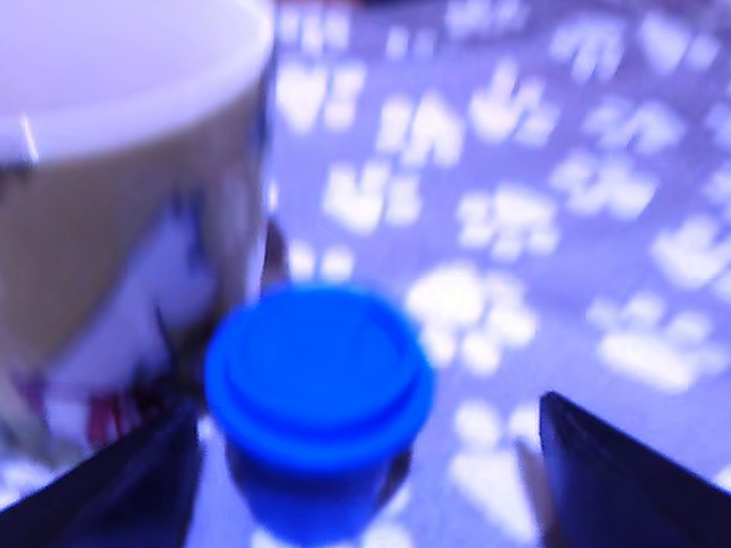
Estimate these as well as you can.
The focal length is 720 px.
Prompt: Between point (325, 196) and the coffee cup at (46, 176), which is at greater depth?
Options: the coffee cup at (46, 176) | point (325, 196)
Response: point (325, 196)

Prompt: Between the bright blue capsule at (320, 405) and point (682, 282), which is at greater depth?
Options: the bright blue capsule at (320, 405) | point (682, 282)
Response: point (682, 282)

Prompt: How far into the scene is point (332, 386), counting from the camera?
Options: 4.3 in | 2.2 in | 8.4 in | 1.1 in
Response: 4.3 in

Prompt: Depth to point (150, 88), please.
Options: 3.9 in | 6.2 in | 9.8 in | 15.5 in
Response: 6.2 in

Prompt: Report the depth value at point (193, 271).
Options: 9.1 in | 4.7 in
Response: 4.7 in

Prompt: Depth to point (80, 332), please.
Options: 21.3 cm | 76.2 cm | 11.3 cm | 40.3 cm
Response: 11.3 cm

